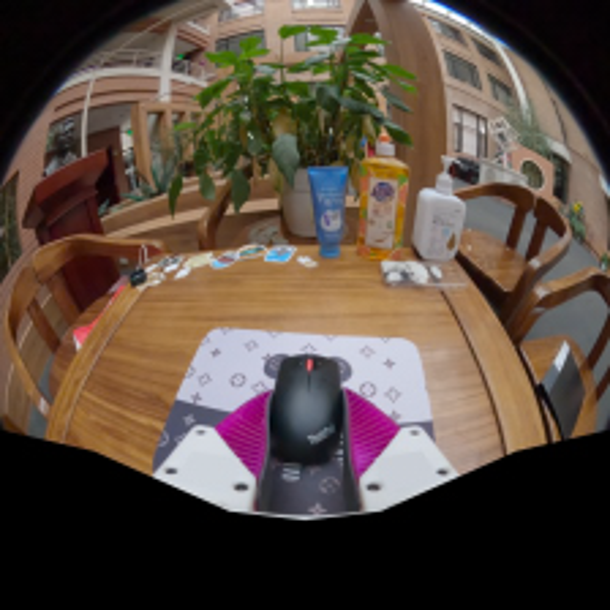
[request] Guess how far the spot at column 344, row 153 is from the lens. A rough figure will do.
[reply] 75 centimetres, roughly.
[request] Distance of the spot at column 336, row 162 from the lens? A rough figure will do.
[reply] Around 69 centimetres.
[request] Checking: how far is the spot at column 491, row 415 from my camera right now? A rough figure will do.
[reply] Somewhere near 17 centimetres.
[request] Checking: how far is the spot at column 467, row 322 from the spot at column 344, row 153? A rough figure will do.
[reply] Straight line: 76 centimetres.
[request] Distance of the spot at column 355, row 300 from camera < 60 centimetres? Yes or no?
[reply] yes
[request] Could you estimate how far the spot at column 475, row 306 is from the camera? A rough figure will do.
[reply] 30 centimetres or so.
